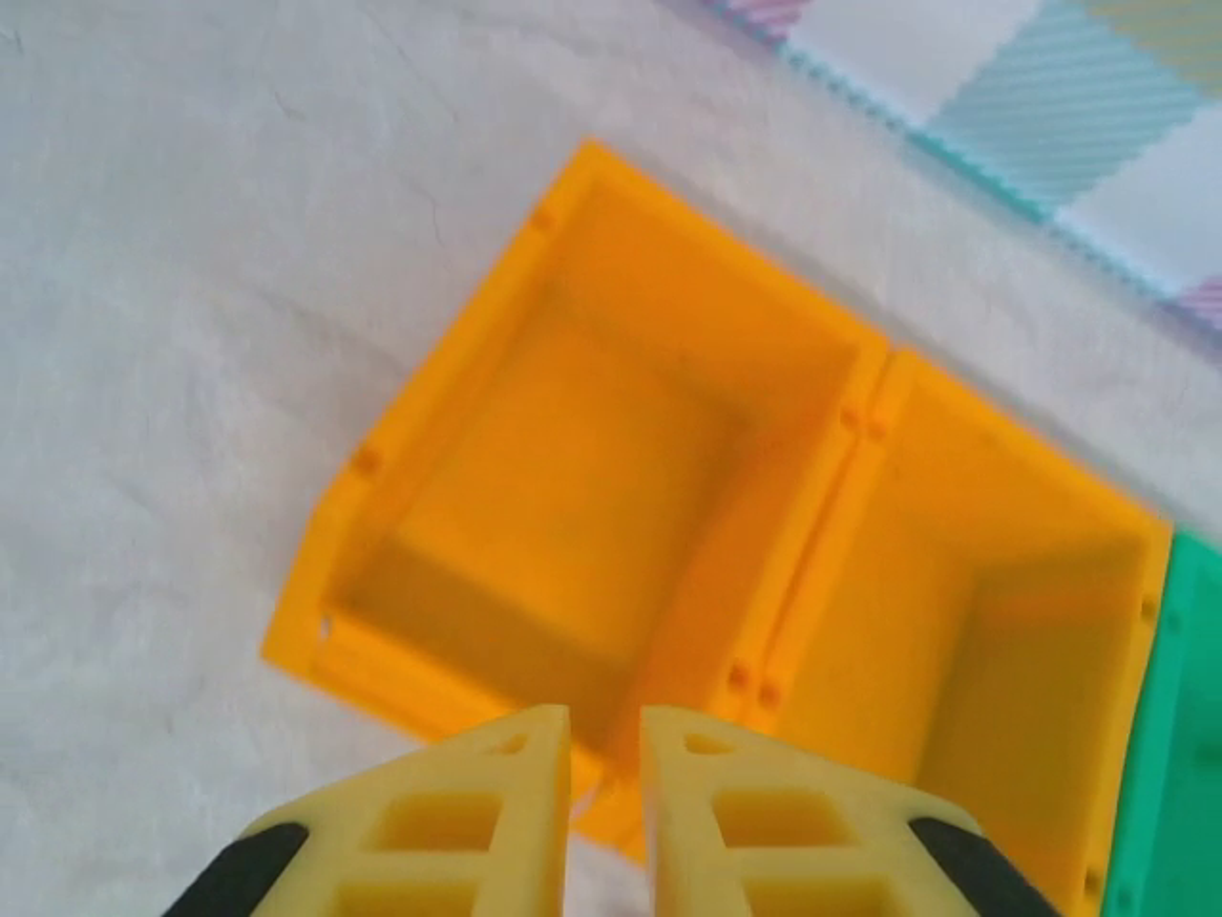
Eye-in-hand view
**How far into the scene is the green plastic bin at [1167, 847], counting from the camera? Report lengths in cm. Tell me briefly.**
Maybe 30.8 cm.

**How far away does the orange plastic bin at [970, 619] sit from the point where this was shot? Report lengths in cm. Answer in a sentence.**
Its depth is about 30.9 cm.

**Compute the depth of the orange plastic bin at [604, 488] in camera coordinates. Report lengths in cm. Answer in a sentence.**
It's roughly 28.5 cm from the lens.

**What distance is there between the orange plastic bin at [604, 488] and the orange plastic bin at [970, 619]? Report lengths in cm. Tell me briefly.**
roughly 16.4 cm

